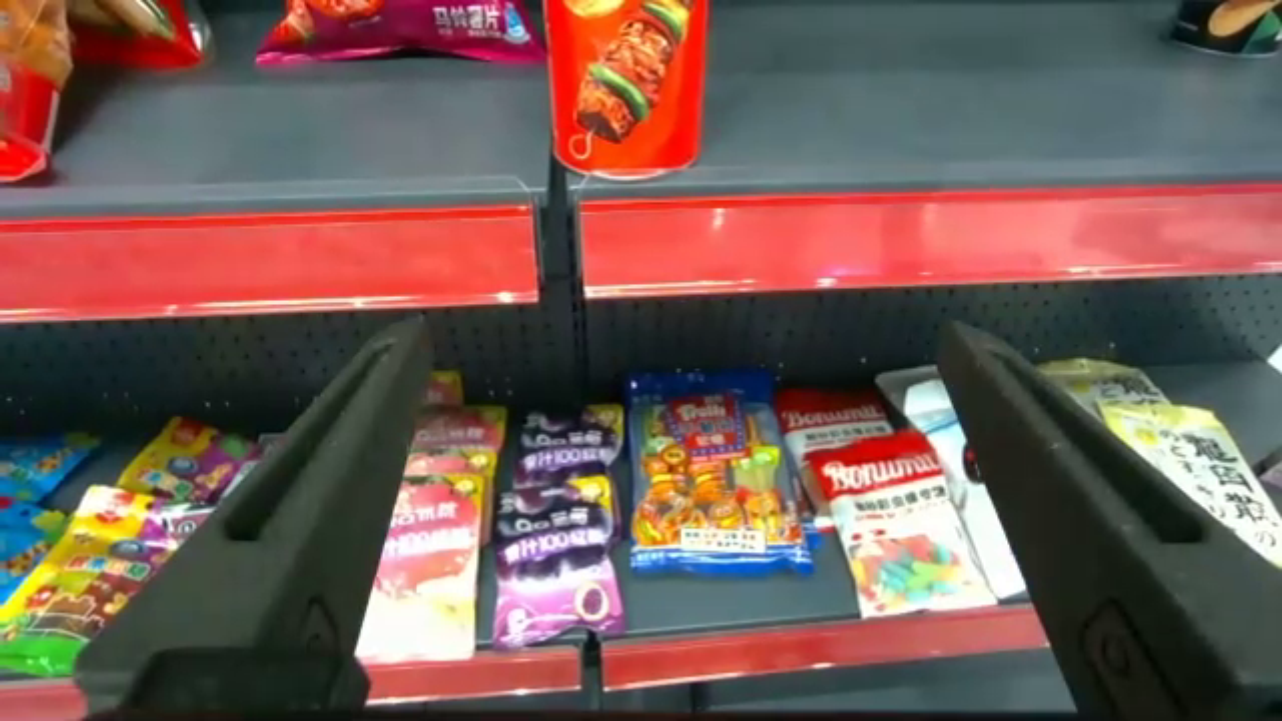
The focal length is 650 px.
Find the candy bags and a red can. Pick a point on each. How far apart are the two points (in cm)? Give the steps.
Candy bags: pixel (712, 481), depth ≈ 62.3 cm
Red can: pixel (627, 83), depth ≈ 24.7 cm
Difference in the image plane ≈ 22.2 cm
Depth difference = 62.3 - 24.7 = 37.6 cm
Straight-line distance = √(difference in the image plane² + depth difference²) = √(22.2² + 37.6²) = 43.7 cm
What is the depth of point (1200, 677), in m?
0.07
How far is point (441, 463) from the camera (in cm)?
63.7
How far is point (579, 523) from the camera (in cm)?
60.7
